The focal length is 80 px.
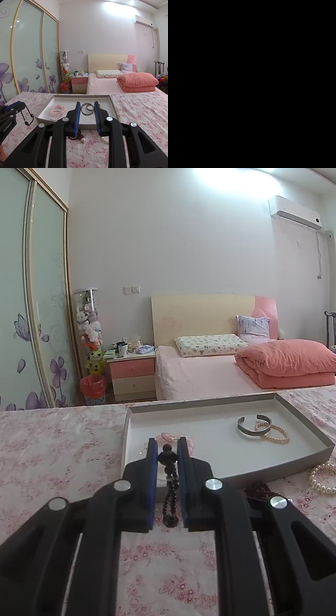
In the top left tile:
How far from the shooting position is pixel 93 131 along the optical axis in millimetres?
239

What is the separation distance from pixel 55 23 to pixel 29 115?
2504 millimetres

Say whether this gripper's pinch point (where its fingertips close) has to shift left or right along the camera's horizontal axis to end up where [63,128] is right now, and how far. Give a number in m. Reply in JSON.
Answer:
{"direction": "left", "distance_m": 0.026}

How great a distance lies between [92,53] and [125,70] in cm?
102.8

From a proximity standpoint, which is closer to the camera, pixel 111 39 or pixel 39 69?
pixel 39 69

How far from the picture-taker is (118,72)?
188.8 centimetres

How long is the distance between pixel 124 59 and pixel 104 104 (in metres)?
2.118

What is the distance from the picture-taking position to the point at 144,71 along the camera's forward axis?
212.3 centimetres

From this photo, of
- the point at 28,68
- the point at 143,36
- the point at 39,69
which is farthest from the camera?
the point at 143,36

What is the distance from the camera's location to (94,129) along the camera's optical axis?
24.6 centimetres

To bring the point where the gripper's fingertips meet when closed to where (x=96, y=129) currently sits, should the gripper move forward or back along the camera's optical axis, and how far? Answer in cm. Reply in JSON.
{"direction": "forward", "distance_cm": 11.3}

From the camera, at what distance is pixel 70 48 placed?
7.079ft

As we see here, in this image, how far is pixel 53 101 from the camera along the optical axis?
43.8 centimetres

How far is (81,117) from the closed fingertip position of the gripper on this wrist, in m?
0.209

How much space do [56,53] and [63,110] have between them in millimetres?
2104

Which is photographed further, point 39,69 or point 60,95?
point 39,69

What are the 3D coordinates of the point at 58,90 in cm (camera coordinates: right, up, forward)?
(-74.4, -18.0, 226.5)

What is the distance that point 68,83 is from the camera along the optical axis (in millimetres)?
2180

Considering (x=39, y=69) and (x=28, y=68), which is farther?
(x=39, y=69)

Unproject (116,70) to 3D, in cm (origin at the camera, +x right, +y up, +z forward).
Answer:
(87.1, 37.2, 202.7)

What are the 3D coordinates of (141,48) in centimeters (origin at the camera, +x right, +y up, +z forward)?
(181.8, 115.4, 189.2)

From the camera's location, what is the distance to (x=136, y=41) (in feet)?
6.027

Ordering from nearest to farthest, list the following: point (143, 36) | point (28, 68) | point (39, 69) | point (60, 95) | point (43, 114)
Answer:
point (43, 114) → point (60, 95) → point (28, 68) → point (39, 69) → point (143, 36)

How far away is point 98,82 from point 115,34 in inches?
62.08

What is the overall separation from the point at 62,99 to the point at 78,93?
5.649 feet

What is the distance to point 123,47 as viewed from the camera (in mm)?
1984

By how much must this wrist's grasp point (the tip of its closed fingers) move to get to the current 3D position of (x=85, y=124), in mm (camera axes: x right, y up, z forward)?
(-2, -94, 105)
